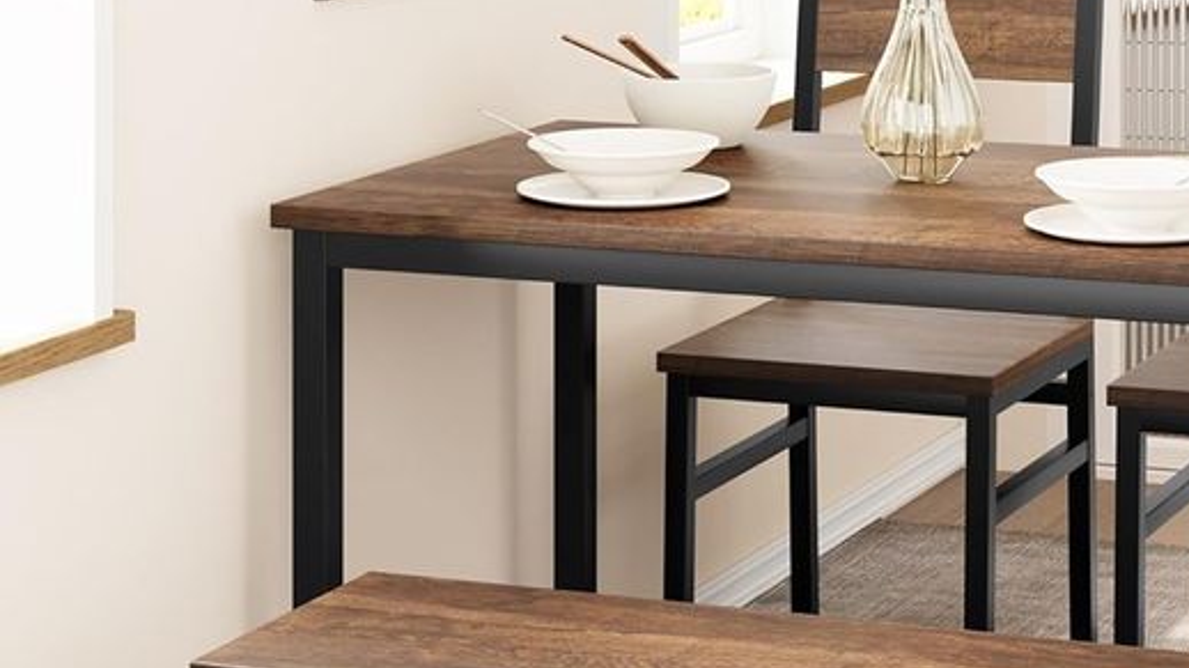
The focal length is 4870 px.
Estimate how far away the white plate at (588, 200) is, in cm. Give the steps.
Edge pixels: (516, 193), (730, 190)
True size ≈ 23.3 cm
Size in pixels = √((730 - 516)² + (193 - 190)²) = 214 px
Depth = focal length · true size / size in pixels = 4870 · 23.3 / 214 = 530.2 cm
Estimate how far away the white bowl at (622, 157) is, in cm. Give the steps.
Edge pixels: (527, 146), (715, 146)
True size ≈ 20.3 cm
Size in pixels = 715 - 527 = 188 px
Depth = focal length · true size / size in pixels = 4870 · 20.3 / 188 = 525.9 cm
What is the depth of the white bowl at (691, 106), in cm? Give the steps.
Edge pixels: (627, 105), (771, 105)
True size ≈ 17.3 cm
Size in pixels = 771 - 627 = 144 px
Depth = focal length · true size / size in pixels = 4870 · 17.3 / 144 = 585.1 cm
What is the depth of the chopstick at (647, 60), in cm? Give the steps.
Edge pixels: (620, 35), (676, 80)
True size ≈ 8.8 cm
Size in pixels = √((676 - 620)² + (80 - 35)²) = 72 px
Depth = focal length · true size / size in pixels = 4870 · 8.8 / 72 = 595.2 cm
